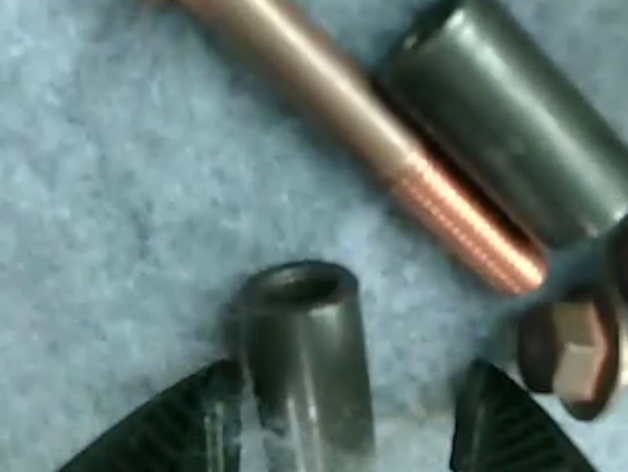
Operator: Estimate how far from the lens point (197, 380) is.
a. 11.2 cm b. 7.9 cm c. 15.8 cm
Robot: a
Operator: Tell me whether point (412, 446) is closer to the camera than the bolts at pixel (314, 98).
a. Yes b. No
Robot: b
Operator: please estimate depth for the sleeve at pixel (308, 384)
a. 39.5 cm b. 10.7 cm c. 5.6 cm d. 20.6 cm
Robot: b
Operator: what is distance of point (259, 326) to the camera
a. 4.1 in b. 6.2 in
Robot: a
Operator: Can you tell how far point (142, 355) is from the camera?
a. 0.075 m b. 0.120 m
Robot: b
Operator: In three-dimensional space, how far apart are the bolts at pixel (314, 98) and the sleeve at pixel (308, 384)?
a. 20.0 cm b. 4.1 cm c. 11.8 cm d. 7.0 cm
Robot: b
